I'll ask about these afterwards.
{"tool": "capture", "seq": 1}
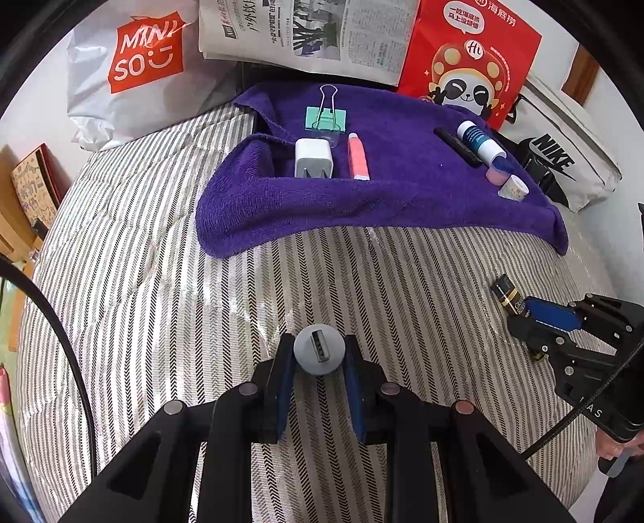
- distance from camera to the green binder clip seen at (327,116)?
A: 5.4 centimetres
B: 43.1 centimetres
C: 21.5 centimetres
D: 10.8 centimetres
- C
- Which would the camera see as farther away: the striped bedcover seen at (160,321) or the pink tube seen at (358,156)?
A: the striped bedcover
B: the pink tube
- B
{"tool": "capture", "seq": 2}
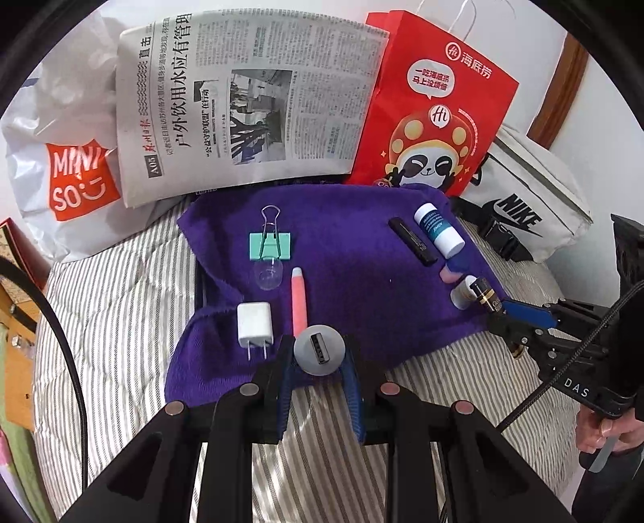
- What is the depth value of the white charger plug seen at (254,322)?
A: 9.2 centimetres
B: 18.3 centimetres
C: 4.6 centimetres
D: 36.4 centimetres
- B
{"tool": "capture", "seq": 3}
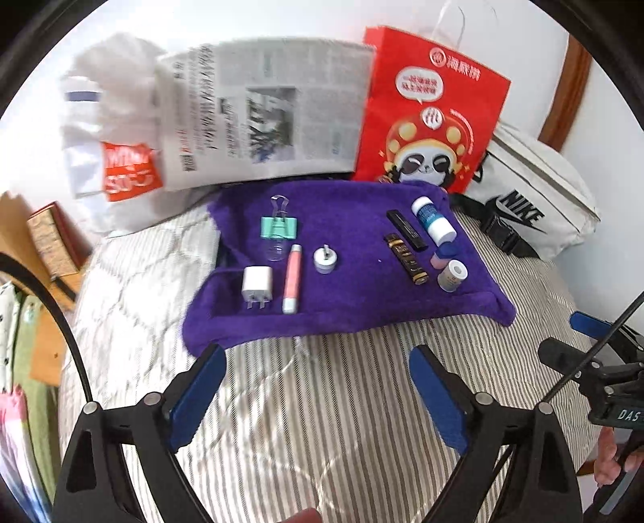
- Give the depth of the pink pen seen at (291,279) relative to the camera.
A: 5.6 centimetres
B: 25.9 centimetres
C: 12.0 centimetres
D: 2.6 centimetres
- B
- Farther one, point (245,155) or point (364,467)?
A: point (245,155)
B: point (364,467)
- A
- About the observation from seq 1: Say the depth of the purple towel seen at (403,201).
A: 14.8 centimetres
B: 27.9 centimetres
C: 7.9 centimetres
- A
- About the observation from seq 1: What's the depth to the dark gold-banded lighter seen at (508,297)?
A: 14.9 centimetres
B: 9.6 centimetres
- A
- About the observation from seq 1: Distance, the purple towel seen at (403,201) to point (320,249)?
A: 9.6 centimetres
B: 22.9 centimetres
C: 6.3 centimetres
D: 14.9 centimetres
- C
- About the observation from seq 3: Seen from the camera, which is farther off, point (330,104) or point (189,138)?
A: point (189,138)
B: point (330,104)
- B
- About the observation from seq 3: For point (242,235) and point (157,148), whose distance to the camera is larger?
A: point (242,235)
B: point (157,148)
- A
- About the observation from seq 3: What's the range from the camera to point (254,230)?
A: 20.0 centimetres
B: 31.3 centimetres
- B
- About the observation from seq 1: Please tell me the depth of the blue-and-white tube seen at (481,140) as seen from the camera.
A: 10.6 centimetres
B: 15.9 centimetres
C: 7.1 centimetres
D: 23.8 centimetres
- D
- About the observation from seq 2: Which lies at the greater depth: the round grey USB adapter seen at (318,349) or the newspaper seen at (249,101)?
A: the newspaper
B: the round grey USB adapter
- A
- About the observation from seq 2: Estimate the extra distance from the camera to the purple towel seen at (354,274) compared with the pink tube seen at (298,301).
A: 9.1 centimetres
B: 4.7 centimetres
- B
